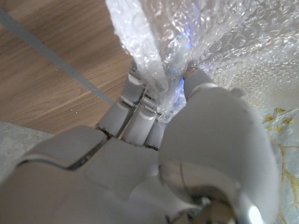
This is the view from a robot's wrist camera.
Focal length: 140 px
Operator: Which one is closer to the lens, point (x=20, y=53) or point (x=29, y=121), in this image? Tell me briefly.
Robot: I'd say point (x=20, y=53).
Operator: Is point (x=65, y=111) more distant from the camera than 200 millimetres?
Robot: yes
Operator: What depth does the camera see point (x=74, y=69) at? Use mm. Tell me briefly.
Robot: Its depth is about 294 millimetres.
Operator: how much deeper in the frame is point (x=27, y=102) than point (x=65, y=17)
Use mm. Tell me briefly.
Robot: Close to 113 millimetres.
Operator: Camera-to-point (x=84, y=89) range? Use mm. Tell me briefly.
Robot: That's 346 millimetres.
Operator: Estimate the true distance between point (x=84, y=89) and point (x=65, y=17). Use mm. Tell me briefly.
Robot: Best guess: 153 millimetres.
